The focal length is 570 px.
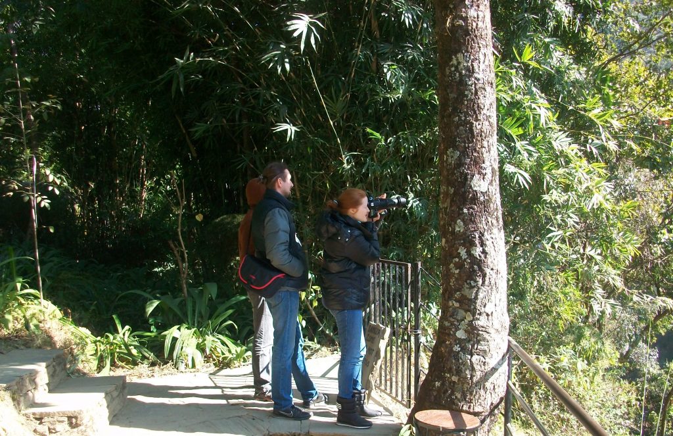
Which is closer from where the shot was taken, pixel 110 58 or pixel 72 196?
pixel 110 58

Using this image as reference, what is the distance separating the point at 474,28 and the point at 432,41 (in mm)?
2026

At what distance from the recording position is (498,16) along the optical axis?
17.7 ft

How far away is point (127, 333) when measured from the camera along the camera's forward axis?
5.07 metres

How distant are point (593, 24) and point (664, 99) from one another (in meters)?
3.17

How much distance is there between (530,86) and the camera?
4996mm

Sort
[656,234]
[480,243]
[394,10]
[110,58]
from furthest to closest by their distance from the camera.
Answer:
[656,234] → [110,58] → [394,10] → [480,243]

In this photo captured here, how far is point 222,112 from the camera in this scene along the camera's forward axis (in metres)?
5.55

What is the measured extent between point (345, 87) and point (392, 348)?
2.19 metres

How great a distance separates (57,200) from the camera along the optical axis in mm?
8398

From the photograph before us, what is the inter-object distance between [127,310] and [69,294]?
2.11 ft

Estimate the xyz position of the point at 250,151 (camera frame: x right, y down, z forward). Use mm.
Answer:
(-865, -669, 5715)

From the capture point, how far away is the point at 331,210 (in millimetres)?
3400

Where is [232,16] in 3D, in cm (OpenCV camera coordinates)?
(-93, -181, 507)

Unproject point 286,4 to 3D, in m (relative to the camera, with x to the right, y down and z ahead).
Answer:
(-0.40, -1.73, 4.59)

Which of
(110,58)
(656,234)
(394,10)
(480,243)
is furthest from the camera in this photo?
(656,234)

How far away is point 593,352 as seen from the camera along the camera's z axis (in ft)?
21.8

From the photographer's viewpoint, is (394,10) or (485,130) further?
(394,10)

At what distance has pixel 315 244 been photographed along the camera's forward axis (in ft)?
17.9

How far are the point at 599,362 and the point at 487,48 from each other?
201 inches

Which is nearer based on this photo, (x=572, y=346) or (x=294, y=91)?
(x=294, y=91)

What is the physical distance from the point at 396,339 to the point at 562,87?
315 centimetres

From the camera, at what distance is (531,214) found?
521 cm
